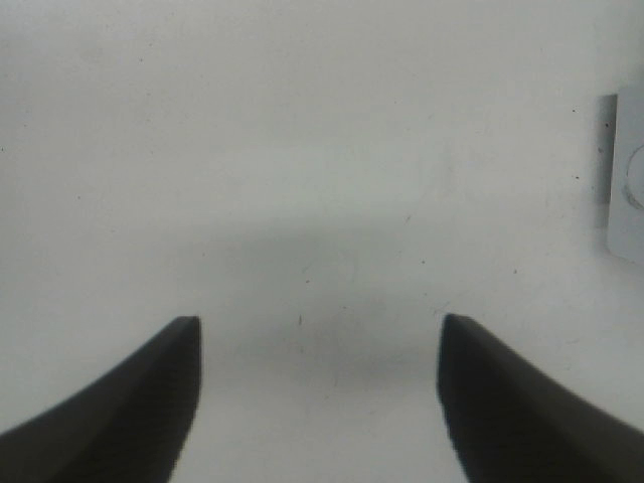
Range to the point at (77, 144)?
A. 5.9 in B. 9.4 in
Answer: B
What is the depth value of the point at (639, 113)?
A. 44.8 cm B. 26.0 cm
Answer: B
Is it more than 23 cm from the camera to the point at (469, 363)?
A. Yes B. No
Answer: B
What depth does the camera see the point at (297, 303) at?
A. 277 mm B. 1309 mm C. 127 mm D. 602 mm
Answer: A
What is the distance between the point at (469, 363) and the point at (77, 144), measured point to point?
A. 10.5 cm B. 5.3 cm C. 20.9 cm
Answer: C
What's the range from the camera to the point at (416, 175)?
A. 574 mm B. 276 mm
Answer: B
